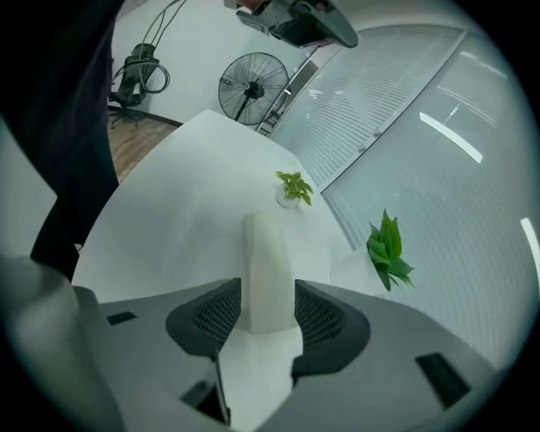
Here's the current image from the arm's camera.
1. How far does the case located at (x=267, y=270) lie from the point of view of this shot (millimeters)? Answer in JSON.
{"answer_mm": 174}
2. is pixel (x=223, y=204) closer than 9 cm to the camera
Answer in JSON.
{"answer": false}
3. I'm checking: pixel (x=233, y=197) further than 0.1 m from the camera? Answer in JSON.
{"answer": true}
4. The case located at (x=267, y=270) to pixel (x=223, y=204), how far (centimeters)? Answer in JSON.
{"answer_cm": 13.2}
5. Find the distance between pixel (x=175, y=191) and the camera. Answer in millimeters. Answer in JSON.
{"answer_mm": 174}
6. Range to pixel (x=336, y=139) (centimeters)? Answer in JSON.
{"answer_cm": 58.9}
